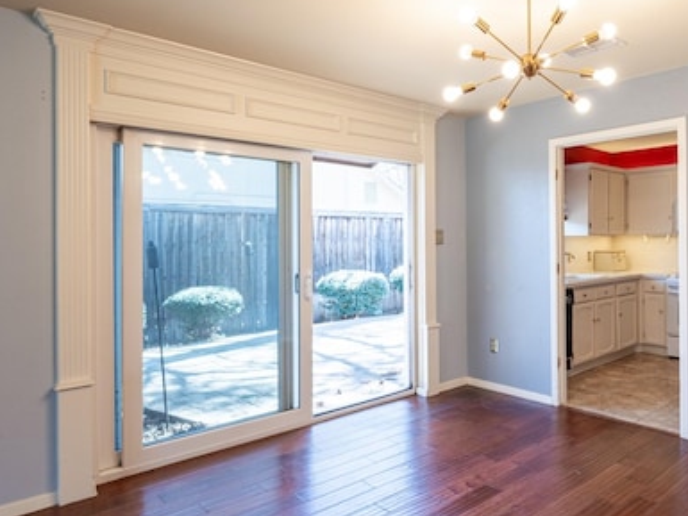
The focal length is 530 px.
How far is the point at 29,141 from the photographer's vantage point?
2923 mm

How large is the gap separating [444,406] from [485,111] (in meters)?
2.57

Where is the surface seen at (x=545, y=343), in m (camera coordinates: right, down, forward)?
(1.67, 0.71, 4.13)

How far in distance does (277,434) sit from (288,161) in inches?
75.1

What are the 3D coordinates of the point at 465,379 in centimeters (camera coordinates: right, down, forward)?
(116, 114, 484)

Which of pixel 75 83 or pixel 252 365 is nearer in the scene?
pixel 75 83

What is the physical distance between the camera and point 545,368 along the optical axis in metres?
4.14

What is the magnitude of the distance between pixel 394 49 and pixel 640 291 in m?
4.22

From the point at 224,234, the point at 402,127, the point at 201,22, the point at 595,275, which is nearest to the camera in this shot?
the point at 201,22

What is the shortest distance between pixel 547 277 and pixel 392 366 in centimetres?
208

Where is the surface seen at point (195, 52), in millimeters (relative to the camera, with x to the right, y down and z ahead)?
(-867, -1244, 3338)

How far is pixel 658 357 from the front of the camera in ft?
17.5

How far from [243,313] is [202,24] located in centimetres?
181

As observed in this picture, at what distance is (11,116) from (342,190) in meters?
5.83

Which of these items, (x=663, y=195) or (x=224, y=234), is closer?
(x=224, y=234)

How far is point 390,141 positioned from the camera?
4.27 metres

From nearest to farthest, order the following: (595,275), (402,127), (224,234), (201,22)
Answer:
(201,22)
(224,234)
(402,127)
(595,275)

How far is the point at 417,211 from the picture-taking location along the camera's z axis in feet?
14.8

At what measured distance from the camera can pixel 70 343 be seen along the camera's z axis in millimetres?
3005

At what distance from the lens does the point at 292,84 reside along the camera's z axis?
12.3 ft

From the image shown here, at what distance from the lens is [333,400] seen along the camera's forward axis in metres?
4.44

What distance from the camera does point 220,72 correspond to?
11.4ft

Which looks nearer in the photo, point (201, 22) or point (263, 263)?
point (201, 22)
